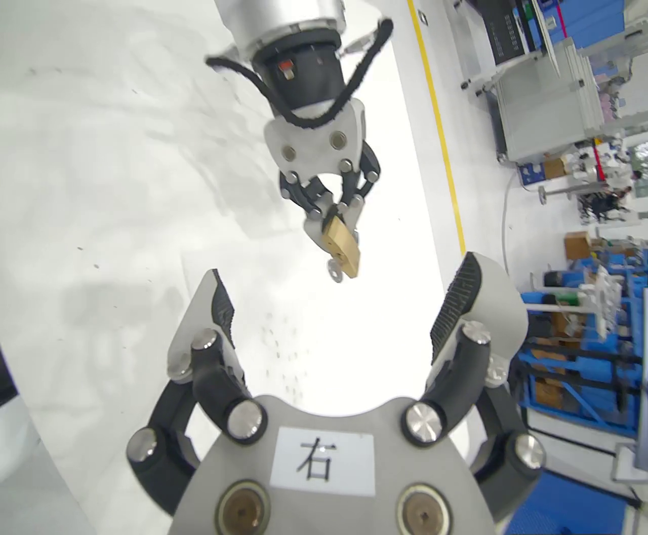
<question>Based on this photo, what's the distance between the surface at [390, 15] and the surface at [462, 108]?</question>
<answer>Around 3.5 feet.</answer>
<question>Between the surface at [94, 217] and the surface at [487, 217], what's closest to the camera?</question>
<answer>The surface at [94, 217].</answer>
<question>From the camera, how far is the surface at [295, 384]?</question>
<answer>Around 1.0 feet.</answer>
